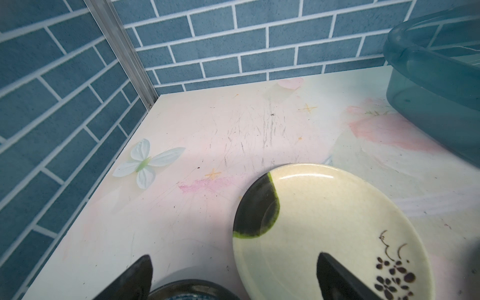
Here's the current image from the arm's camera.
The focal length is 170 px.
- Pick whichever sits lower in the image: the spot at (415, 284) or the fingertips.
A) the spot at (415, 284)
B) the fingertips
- A
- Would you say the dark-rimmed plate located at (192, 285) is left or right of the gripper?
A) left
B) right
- A
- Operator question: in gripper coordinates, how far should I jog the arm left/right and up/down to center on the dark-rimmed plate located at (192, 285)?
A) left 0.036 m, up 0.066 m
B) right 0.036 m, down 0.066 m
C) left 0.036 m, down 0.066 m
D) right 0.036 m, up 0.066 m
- C
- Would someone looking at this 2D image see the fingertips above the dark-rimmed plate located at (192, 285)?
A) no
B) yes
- B
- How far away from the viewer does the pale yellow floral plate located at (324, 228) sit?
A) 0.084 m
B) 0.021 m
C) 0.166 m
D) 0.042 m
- C
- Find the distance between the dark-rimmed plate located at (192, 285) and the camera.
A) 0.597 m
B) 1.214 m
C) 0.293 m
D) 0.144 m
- D
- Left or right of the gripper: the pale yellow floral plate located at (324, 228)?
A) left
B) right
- B
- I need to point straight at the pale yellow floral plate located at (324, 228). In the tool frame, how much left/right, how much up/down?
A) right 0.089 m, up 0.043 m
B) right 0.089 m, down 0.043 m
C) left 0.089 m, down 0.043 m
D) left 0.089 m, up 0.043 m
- B
